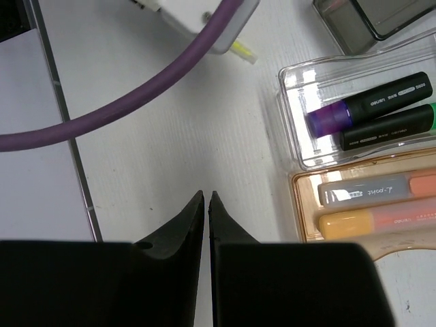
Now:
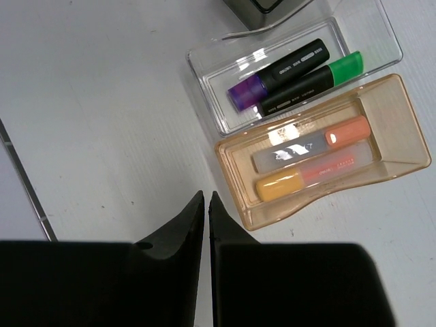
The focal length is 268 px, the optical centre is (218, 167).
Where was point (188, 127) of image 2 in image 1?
[255, 144]
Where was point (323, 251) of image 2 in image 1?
on the gripper
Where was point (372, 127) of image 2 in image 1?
out of view
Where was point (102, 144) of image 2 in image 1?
[162, 145]
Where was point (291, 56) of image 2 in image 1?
[388, 87]
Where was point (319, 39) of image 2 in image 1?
[423, 73]
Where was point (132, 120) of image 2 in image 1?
[197, 126]
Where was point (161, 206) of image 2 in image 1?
hidden
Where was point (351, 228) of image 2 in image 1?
[415, 286]
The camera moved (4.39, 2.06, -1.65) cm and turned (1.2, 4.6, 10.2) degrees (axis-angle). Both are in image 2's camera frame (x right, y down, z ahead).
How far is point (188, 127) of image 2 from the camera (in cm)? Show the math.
In image 1: (255, 144)
Lens distortion: small
With the camera's turn undone = (255, 144) rotated by (-1.2, -4.6, -10.2) degrees = (229, 146)
Parallax in x = 229 − 188 = 41 px
Pixels from centre = 229 − 218 = 11 px
Depth = (focal length × move right − pixels from centre × move ahead) ÷ parallax = (268 × 4.39 − 11 × (-1.65)) ÷ 41 = (1176.52 − (-18.15)) ÷ 41 = 1194.67 ÷ 41 = 29.1 cm
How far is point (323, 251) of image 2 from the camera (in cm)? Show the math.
In image 1: it moves with the camera, so can't triangulate
Depth ≈ 3.3 cm
